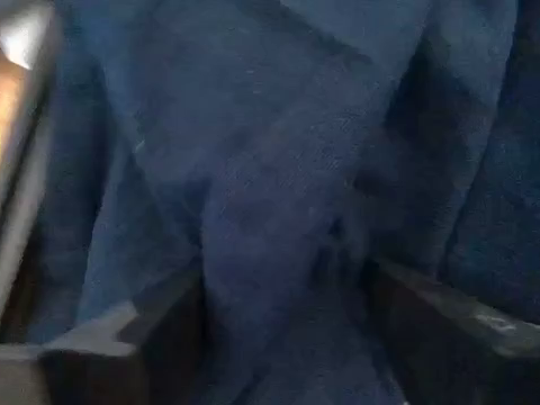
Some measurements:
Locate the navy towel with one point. column 264, row 169
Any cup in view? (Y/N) N
